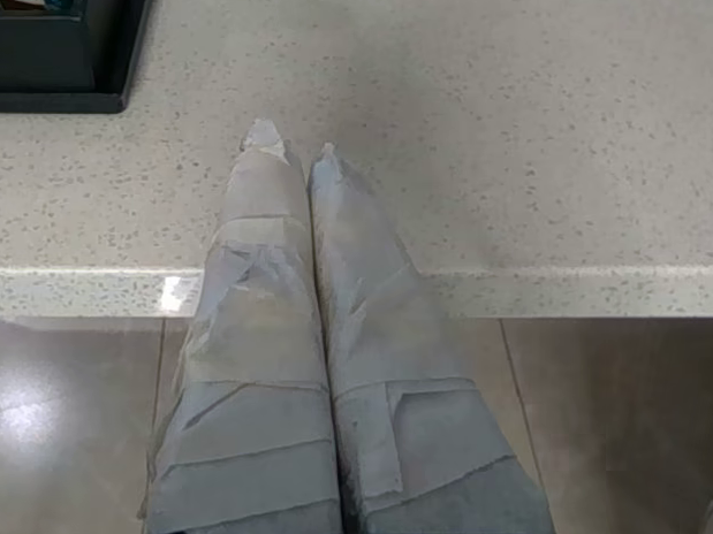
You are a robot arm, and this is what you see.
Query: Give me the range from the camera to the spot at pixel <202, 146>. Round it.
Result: 0.38 m.
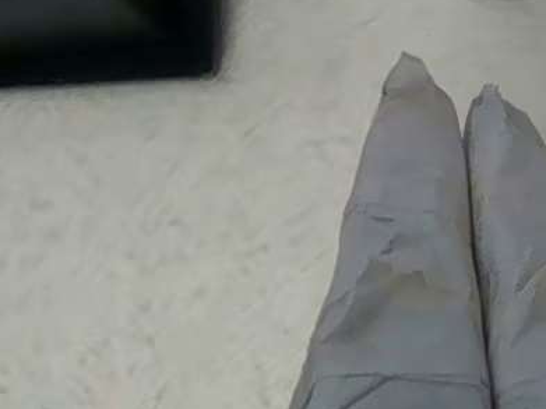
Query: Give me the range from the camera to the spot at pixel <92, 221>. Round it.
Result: 0.27 m.
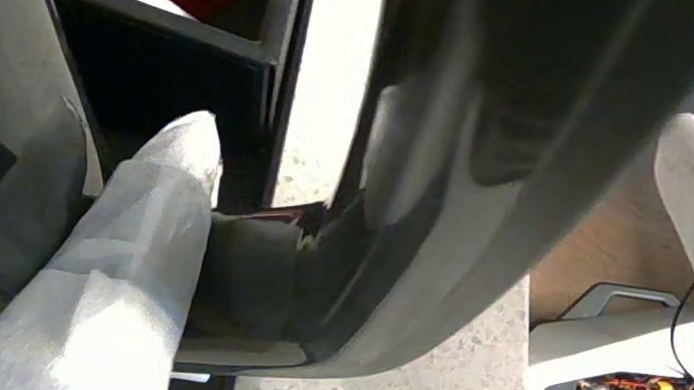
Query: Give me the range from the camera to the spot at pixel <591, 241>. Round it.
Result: 1.23 m.
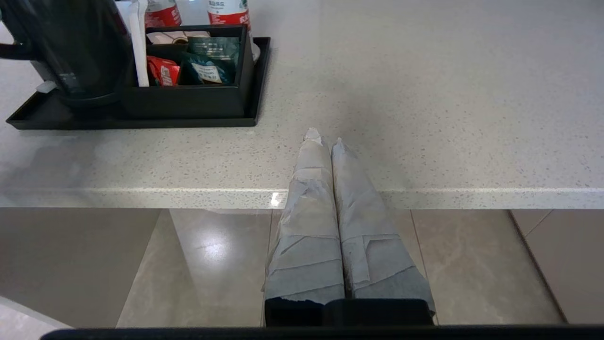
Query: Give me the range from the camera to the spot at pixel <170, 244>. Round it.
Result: 1.33 m.
